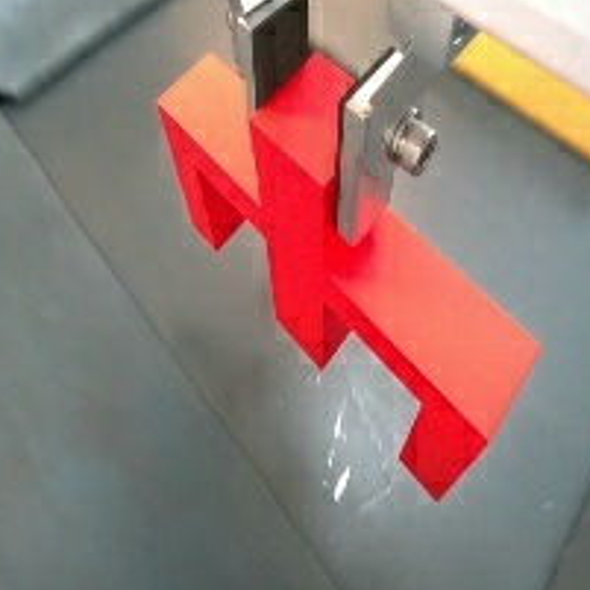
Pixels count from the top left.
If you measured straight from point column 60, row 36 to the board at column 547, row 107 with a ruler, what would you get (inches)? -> approximately 19.2 in
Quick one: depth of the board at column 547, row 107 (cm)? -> approximately 41.2 cm
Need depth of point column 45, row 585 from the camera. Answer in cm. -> approximately 19.3 cm
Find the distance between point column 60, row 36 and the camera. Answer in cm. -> approximately 47.1 cm
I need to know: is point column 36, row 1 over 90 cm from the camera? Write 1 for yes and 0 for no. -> 0
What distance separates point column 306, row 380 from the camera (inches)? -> approximately 13.3 in
